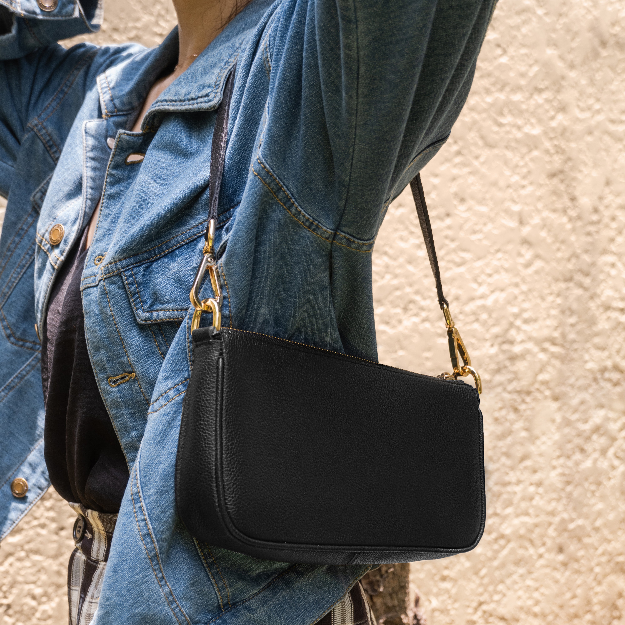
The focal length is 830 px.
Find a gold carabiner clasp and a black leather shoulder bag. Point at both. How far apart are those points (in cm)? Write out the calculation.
Gold carabiner clasp: pixel (215, 284), depth: about 63.5 cm
Black leather shoulder bag: pixel (326, 439), depth: about 63.8 cm
Gap in the image plane: about 14.6 cm
Depth gap = 63.8 - 63.5 = 0.3 cm
Straight-line distance = sqrt(gap in the image plane^2 + depth gap^2) = sqrt(14.6^2 + 0.3^2) = 14.6 cm
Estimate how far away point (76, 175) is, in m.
0.855
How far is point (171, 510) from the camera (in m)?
0.618
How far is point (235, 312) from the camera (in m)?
0.642
